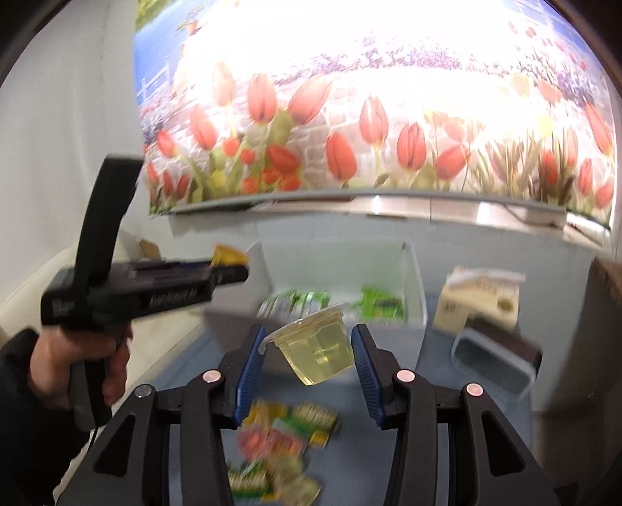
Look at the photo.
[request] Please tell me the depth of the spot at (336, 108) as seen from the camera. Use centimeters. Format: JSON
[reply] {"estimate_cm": 38.2}
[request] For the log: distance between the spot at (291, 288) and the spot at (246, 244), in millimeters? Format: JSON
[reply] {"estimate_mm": 289}
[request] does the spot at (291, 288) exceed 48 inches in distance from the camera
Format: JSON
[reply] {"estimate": false}
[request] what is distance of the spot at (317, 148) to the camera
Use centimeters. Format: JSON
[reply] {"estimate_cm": 44.5}
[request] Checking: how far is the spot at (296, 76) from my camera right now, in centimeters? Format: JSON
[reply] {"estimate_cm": 36.6}
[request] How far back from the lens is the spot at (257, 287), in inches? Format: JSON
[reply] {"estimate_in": 18.0}
